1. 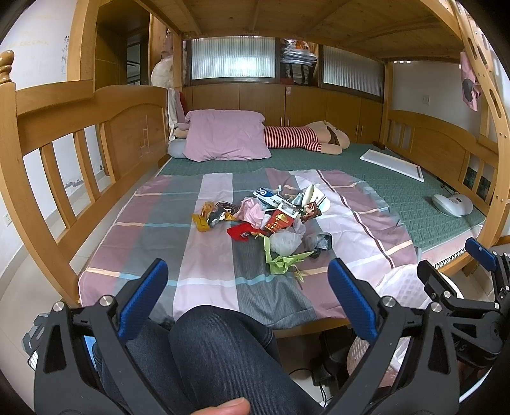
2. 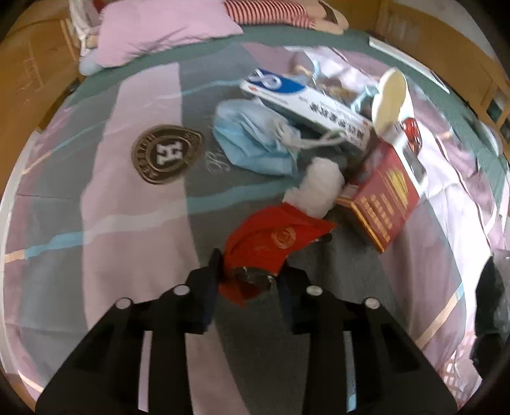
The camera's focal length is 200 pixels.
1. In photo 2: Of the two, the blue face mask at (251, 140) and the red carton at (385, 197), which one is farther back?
The blue face mask.
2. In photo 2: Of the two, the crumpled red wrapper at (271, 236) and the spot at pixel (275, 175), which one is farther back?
The spot at pixel (275, 175).
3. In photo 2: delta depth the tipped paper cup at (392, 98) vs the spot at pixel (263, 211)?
4.8 cm.
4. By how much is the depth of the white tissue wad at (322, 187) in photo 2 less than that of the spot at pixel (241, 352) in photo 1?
5.5 cm.
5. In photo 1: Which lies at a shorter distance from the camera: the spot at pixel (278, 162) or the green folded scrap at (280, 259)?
The green folded scrap at (280, 259).
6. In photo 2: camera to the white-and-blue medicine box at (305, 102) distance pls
16.2 cm.
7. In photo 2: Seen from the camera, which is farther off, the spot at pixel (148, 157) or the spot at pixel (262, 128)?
The spot at pixel (148, 157).
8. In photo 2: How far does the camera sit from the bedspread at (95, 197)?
16.5 cm.
